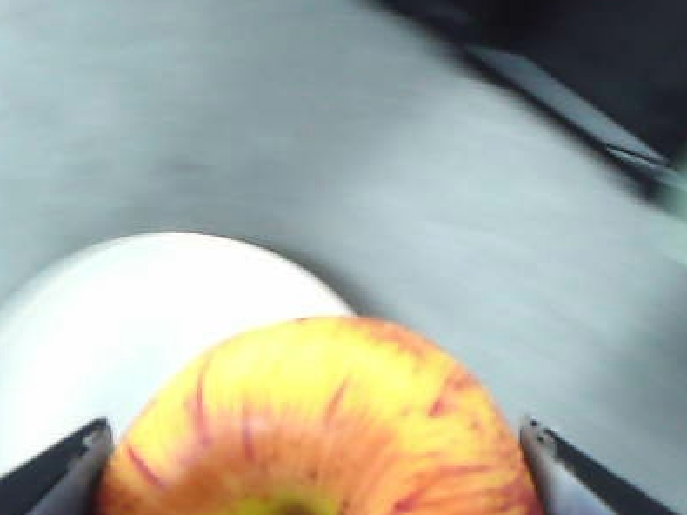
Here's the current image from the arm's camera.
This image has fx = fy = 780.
What distance separates the spot at pixel x=505, y=475 from the camera? 0.108 meters
Which is farther out, the spot at pixel x=126, y=388 or the spot at pixel x=226, y=361? the spot at pixel x=126, y=388
From the camera's point of view, which is nearer: the spot at pixel x=385, y=94 or the spot at pixel x=289, y=331? the spot at pixel x=289, y=331
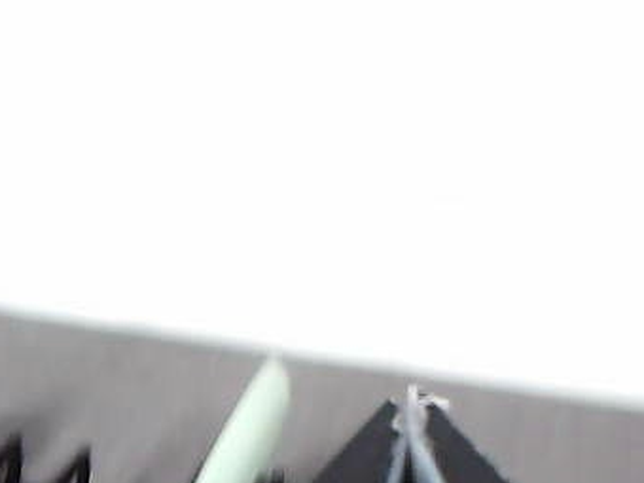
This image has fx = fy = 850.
What distance separates the spot at pixel x=114, y=402 from the camera? 0.881 meters
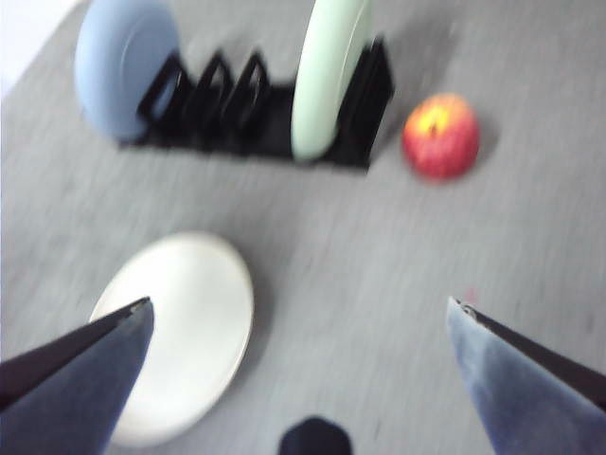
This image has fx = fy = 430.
What distance separates the spot at pixel x=166, y=51 from the camera? 0.573 meters
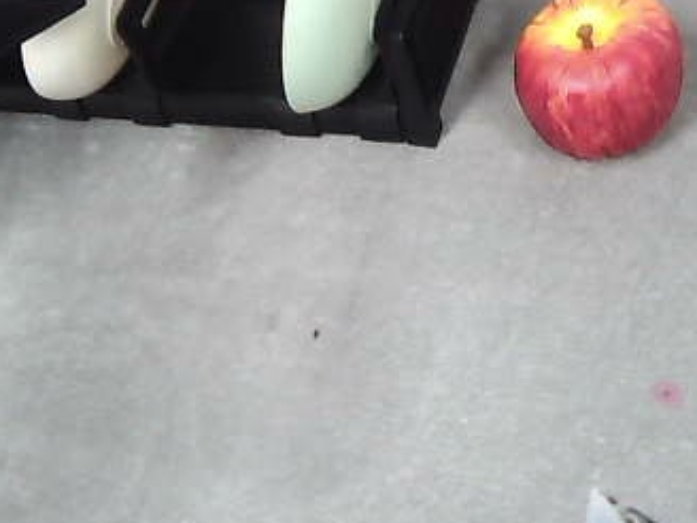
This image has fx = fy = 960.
What distance separates the spot at pixel x=683, y=383 from the camera? 0.397 meters
